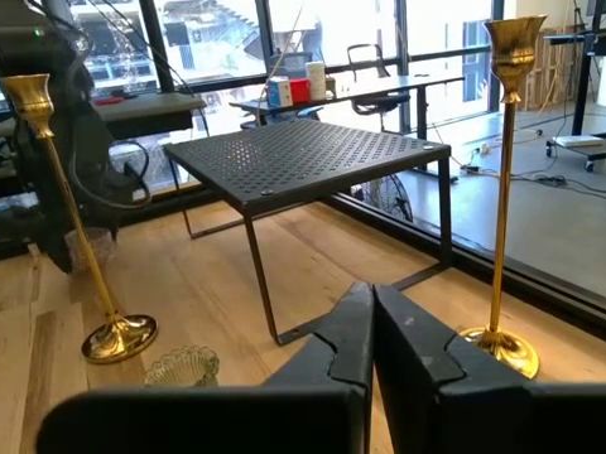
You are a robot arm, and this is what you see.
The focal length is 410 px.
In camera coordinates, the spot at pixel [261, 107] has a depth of 252.7 cm.
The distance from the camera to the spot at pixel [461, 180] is 316.2 cm.
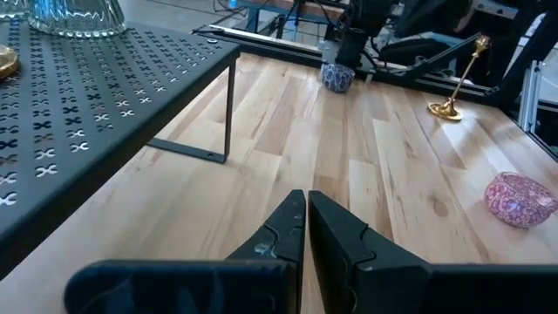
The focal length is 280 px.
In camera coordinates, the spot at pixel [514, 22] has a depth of 30.1 cm.
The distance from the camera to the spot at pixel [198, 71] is 19.5 cm.
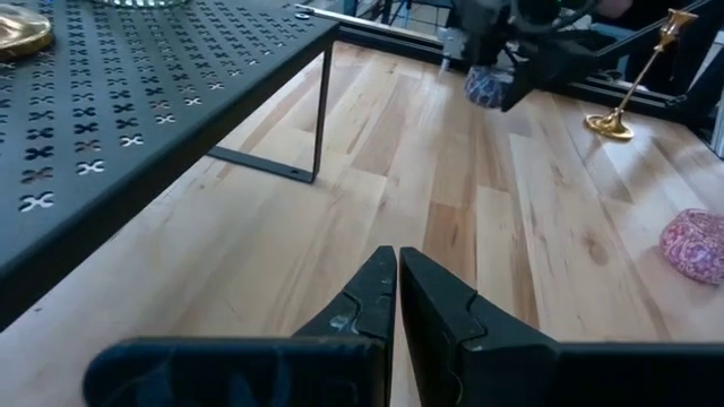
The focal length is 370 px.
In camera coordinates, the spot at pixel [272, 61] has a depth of 17.8 cm.
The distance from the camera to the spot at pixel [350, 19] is 71.1 cm.
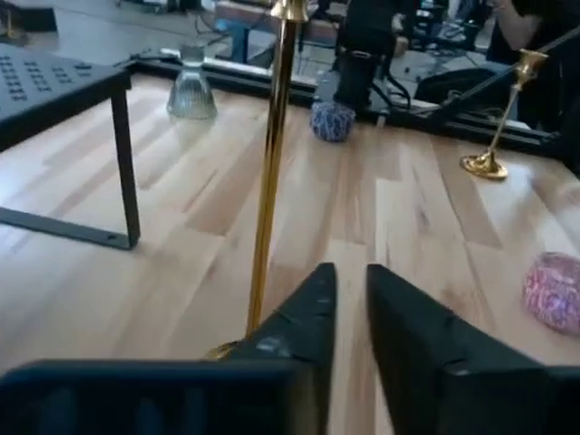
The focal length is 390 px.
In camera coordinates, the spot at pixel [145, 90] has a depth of 61.3 cm.
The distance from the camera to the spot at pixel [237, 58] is 164.8 cm.
